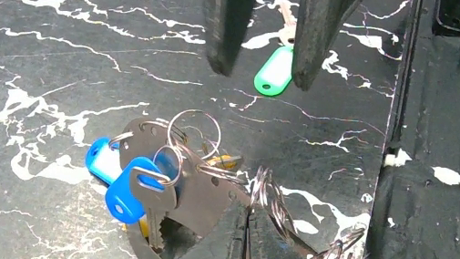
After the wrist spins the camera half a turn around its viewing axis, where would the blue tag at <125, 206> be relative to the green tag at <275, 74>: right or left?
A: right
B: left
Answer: A
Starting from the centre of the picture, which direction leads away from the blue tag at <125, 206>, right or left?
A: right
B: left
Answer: A
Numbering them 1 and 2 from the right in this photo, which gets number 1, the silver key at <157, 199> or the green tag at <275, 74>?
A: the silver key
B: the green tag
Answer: B
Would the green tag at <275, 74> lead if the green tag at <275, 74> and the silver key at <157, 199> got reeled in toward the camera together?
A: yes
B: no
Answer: B
